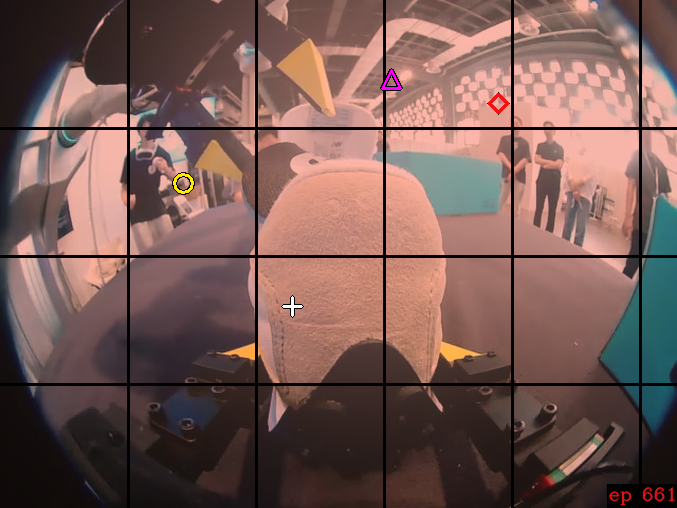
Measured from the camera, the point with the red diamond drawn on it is 3.55 m away.
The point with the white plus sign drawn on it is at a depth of 0.06 m.
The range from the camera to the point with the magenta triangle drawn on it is 5.14 m.
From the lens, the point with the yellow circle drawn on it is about 3.18 m away.
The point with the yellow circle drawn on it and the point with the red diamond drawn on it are 7.25 m apart.
